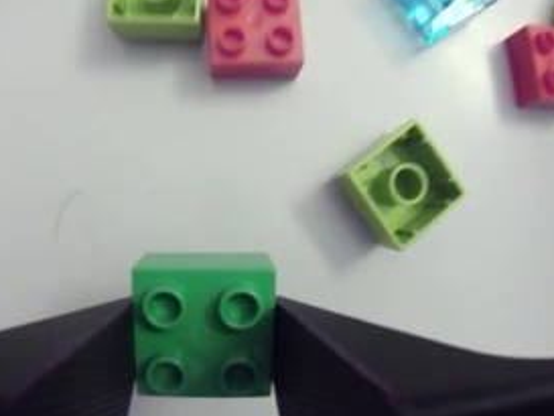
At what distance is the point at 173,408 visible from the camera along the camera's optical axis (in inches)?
6.26

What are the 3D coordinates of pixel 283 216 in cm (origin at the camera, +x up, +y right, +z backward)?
(-0.3, 0.2, -16.4)

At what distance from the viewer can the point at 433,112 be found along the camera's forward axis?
6.75 inches

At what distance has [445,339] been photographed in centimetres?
17.1

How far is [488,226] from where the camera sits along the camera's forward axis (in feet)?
0.568

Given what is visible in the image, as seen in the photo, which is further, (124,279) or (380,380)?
(124,279)

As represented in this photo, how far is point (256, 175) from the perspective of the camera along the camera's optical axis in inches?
6.44

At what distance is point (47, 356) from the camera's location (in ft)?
0.180

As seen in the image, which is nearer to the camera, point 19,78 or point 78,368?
point 78,368

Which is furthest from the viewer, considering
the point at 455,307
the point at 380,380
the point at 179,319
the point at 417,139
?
the point at 455,307

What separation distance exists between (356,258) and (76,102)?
0.119 m

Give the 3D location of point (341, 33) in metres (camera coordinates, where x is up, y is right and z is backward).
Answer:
(0.067, 0.027, -0.168)

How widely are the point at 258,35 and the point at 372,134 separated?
2.20 inches

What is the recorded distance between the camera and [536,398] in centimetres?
4.1

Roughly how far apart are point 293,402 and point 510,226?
133mm

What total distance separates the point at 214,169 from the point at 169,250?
0.033 meters

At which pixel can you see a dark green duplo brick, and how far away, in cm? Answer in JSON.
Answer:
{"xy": [205, 323], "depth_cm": 10.0}

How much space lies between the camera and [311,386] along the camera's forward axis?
0.074 meters
